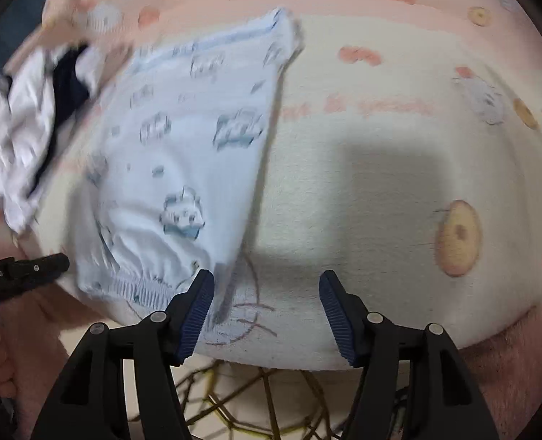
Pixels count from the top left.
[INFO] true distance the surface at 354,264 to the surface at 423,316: 6.9 centimetres.
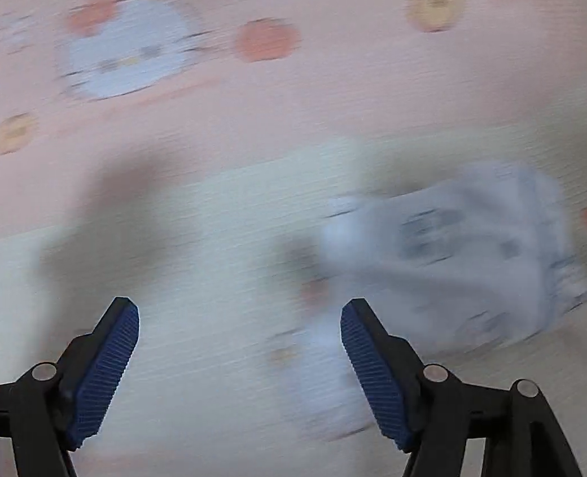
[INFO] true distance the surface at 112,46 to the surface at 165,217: 24.4 centimetres.
